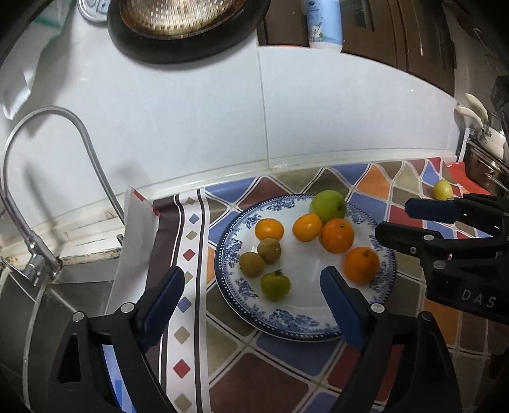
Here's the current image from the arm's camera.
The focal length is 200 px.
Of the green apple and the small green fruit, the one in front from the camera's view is the small green fruit.
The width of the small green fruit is 28 mm.
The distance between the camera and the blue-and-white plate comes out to 155 mm.
